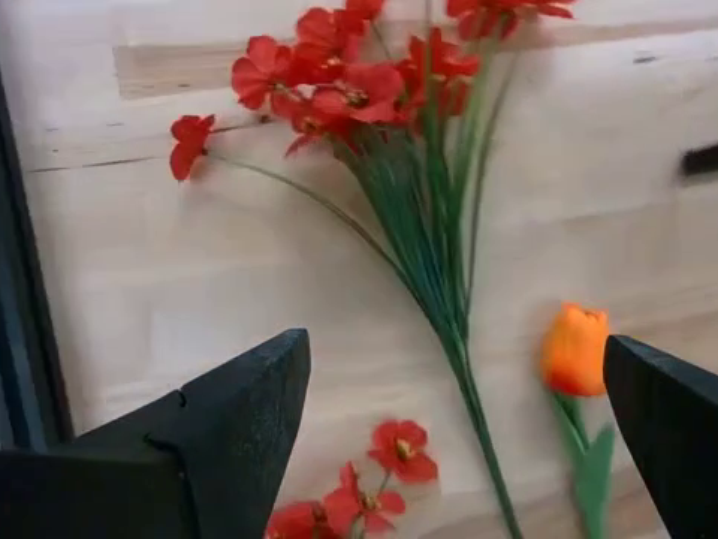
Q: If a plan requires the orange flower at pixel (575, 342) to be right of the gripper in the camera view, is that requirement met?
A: yes
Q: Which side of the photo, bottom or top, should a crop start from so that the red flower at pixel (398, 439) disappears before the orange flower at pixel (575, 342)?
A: bottom
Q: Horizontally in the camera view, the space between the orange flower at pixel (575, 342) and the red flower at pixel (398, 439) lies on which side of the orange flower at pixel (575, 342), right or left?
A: left
